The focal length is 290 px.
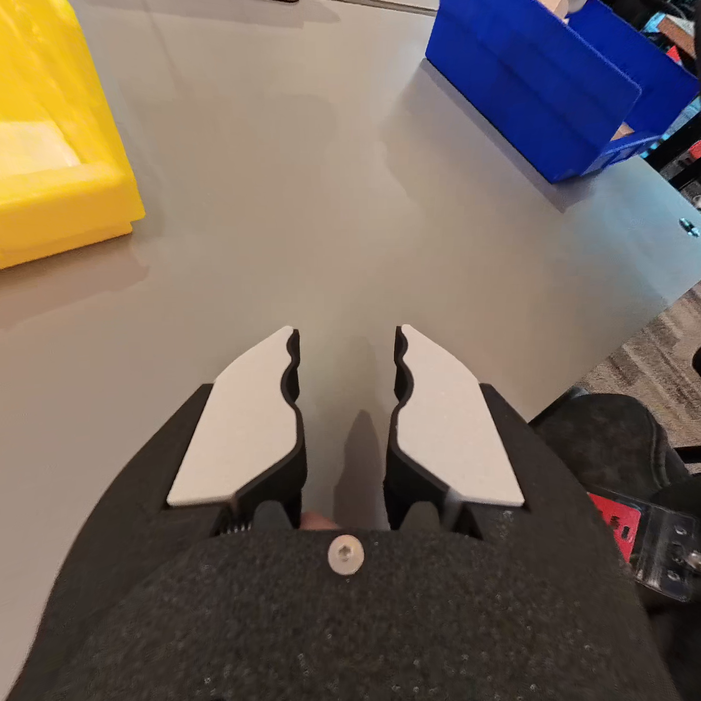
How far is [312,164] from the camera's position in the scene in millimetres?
259

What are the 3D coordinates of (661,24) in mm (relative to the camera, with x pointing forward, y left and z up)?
(1069, -1129, 1186)

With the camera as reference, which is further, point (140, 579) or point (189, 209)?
point (189, 209)

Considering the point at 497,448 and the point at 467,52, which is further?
the point at 467,52

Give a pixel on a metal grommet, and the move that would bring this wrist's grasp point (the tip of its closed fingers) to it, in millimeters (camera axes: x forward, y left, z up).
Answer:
[688,229], offset (282, -490, 165)

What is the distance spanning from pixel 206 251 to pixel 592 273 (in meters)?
0.368

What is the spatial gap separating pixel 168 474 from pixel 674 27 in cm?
194.8

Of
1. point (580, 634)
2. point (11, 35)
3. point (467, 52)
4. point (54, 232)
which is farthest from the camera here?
point (467, 52)

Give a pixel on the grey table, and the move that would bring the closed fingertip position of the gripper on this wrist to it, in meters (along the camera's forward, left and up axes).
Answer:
(303, 208), offset (0.091, 0.036, 0.104)

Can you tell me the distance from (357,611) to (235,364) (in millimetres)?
77

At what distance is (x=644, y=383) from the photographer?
1.313m

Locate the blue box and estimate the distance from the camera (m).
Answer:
(531,95), 0.338 m

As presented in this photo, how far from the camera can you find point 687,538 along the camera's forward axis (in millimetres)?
200

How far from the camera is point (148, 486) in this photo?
6.3 cm

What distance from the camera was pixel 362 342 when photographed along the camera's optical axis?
199 millimetres

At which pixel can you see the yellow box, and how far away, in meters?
(57,171), 0.131 meters

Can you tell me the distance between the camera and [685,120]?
93.91 inches

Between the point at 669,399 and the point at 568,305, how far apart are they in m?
1.619

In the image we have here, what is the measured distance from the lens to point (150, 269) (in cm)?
17.9

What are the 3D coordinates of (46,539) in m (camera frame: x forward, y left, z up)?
(0.120, 0.124, -0.077)

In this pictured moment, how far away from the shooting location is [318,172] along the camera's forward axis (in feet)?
0.841
